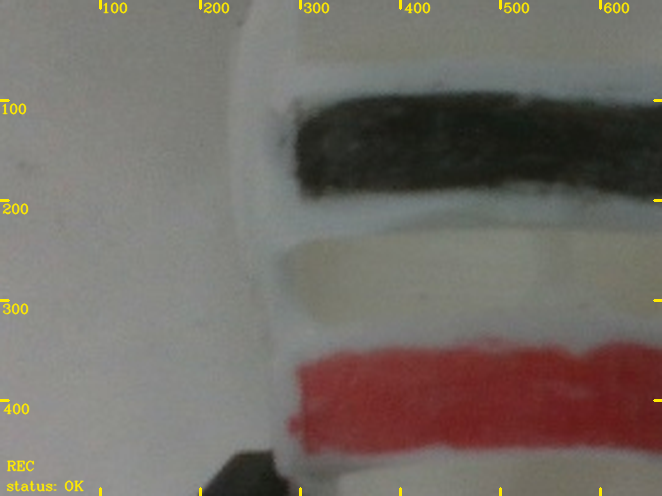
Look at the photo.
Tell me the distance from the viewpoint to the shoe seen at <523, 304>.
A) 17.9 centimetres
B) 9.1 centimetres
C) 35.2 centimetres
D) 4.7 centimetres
B)
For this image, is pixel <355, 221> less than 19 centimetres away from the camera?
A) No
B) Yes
B)
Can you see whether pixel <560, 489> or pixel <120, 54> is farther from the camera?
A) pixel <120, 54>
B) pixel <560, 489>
A)
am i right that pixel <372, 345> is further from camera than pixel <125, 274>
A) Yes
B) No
B)
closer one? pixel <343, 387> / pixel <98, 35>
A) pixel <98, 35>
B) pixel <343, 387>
B)
